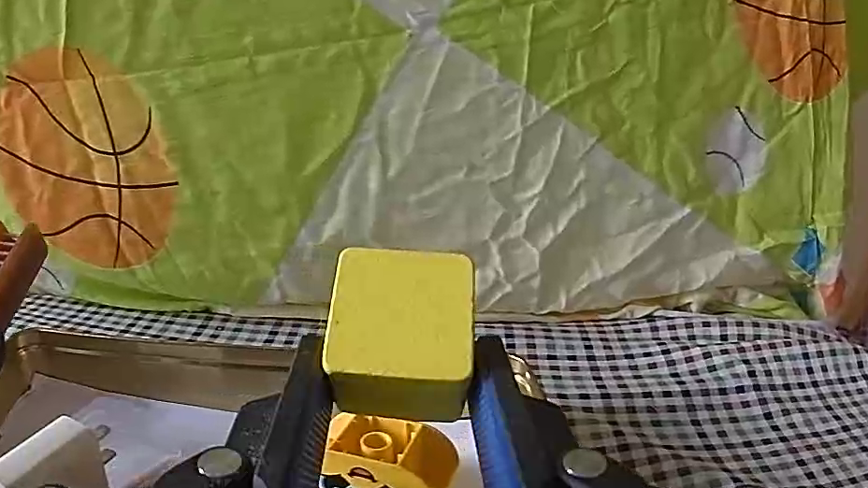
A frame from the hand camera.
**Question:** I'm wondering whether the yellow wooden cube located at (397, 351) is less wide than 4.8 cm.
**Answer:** Yep.

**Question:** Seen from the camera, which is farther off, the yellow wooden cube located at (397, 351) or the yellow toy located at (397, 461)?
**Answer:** The yellow toy is further.

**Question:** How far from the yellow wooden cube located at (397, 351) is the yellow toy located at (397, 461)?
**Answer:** roughly 13.5 cm

